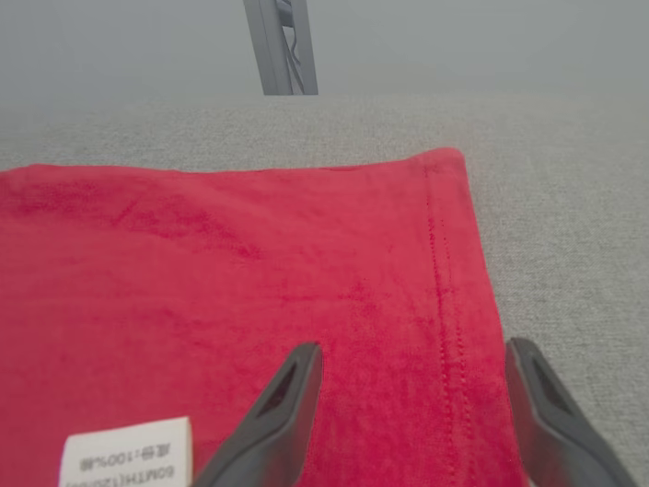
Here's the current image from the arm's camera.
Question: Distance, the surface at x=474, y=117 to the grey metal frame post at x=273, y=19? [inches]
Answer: 15.6 inches

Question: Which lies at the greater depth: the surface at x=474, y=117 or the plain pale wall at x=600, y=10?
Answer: The plain pale wall at x=600, y=10

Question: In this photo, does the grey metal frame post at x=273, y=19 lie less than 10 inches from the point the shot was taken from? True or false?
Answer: False

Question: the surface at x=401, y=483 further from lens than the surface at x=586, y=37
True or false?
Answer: False

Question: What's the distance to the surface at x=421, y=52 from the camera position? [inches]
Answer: 22.4 inches

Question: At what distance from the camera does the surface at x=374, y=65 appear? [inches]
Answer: 23.2 inches

